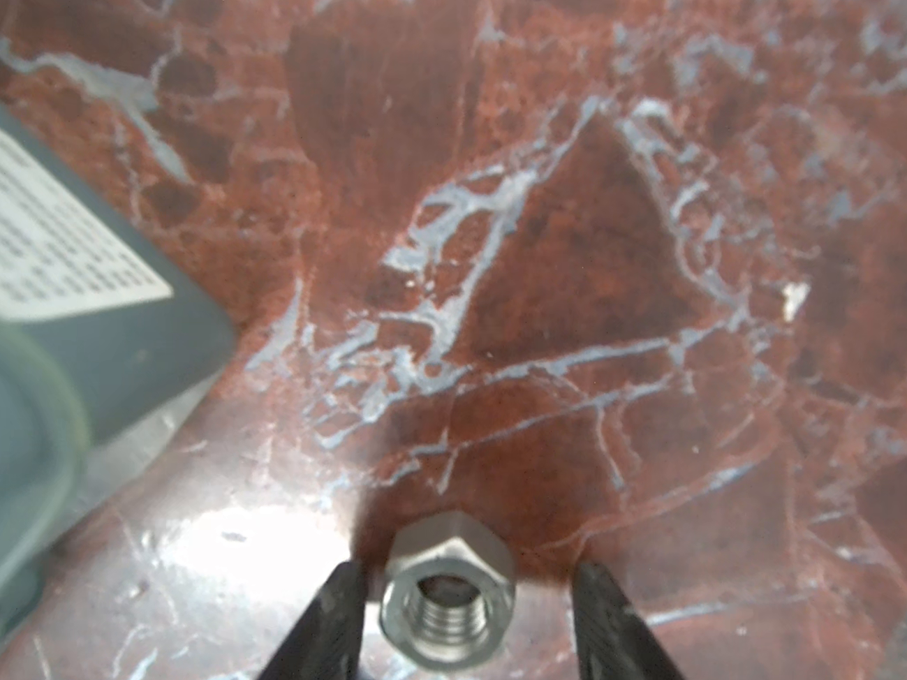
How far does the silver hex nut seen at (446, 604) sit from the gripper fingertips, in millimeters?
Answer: About 6 millimeters.
